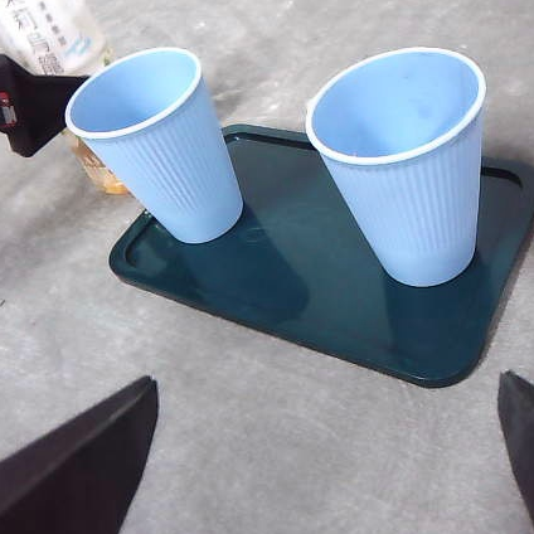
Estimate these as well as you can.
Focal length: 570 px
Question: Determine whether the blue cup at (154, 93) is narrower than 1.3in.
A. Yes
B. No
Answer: B. No

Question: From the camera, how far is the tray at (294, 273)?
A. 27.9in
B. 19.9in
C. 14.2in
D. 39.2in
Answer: C. 14.2in

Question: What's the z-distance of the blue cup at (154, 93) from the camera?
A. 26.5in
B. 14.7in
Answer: B. 14.7in

